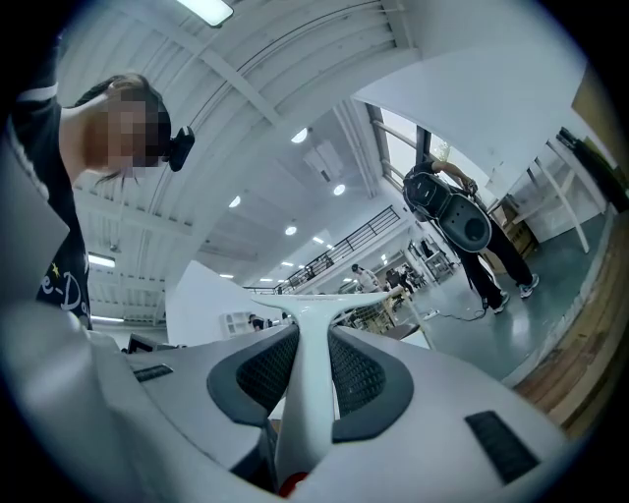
The camera sees the spot at [276, 237] at a depth of 7.52 m.
In camera coordinates, the spot at [216, 139] has a depth of 1.15 m.
Of the spot at [410, 166] and the spot at [254, 242], the more remote from the camera is the spot at [254, 242].
From the viewpoint, the spot at [251, 217] is farther than the spot at [253, 129] by approximately 4.67 m.
The depth of the spot at [219, 160] is 1.34 m.
